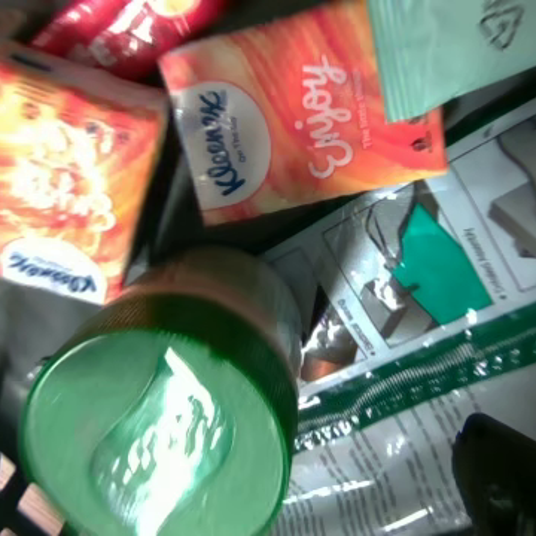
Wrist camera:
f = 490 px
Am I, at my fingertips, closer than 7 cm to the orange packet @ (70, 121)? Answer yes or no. no
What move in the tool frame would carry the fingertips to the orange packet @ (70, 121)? left by 4.0 cm, then up by 5.1 cm, then forward by 6.3 cm
